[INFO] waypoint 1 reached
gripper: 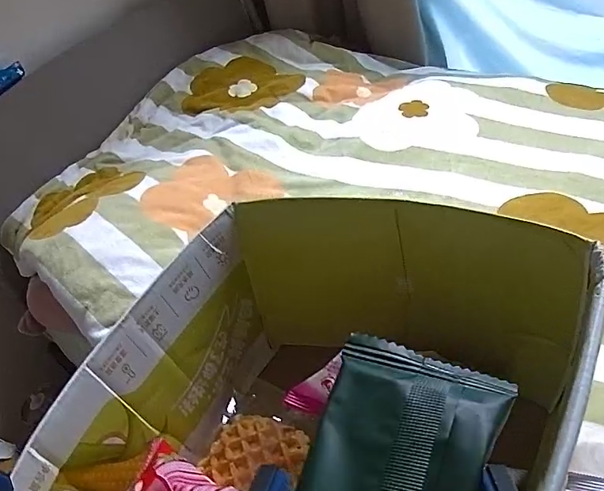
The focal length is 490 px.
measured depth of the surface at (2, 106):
37.6 inches
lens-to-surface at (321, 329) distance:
13.8 inches
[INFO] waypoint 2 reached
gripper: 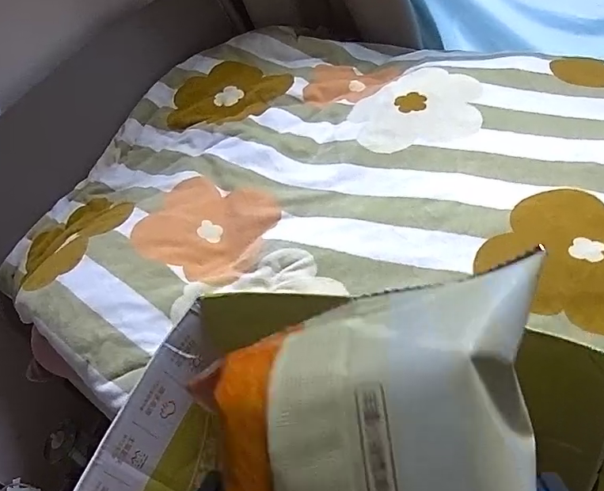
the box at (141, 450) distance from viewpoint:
10.2 inches
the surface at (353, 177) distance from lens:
31.9 inches
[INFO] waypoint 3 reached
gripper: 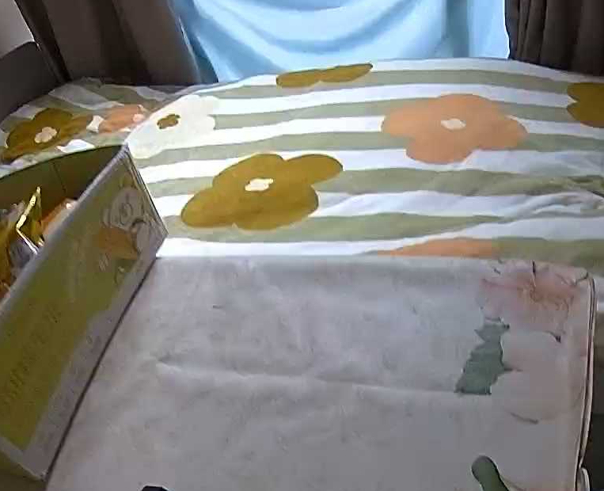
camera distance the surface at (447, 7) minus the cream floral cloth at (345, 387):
38.4 inches
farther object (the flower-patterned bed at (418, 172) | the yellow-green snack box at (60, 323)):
the flower-patterned bed
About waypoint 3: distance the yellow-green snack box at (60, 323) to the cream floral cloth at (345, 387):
8.9 inches
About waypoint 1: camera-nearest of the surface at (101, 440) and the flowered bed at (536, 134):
the surface at (101, 440)
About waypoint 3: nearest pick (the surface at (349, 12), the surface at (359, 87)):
the surface at (359, 87)
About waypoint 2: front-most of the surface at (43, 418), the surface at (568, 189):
the surface at (568, 189)
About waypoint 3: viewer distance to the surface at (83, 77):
61.6 inches
